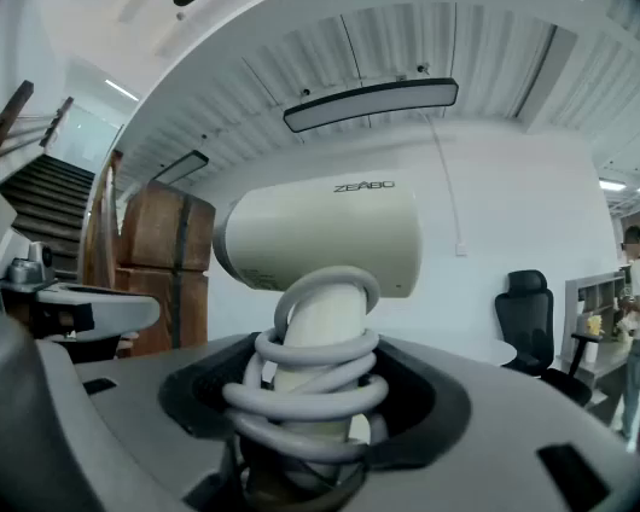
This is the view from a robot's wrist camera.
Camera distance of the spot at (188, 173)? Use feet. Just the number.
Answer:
5.4
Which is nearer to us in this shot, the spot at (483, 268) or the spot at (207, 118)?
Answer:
spot at (483, 268)
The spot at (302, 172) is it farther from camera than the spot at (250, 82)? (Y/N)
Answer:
Y
